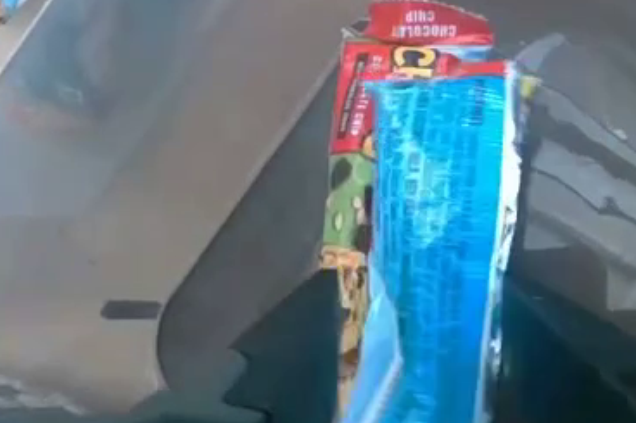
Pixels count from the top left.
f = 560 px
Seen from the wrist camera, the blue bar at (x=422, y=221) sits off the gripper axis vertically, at 1.6 cm up.
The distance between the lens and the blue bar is 10.5 cm.
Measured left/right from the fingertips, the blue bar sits 0.2 cm to the left.
